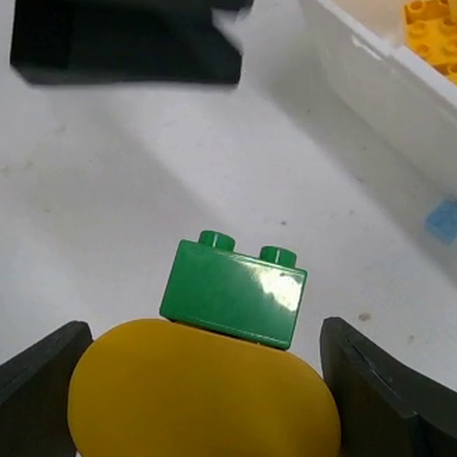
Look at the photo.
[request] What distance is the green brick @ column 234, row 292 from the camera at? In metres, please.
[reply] about 0.128 metres
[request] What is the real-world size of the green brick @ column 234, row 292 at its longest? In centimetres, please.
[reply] about 3.1 centimetres
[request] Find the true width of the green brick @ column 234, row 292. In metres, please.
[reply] about 0.019 metres
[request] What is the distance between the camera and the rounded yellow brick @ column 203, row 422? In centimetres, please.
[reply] about 12.3 centimetres
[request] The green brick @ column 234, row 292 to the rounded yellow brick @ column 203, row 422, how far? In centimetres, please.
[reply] about 3.0 centimetres
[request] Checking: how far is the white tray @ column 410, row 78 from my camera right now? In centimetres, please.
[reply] about 22.0 centimetres
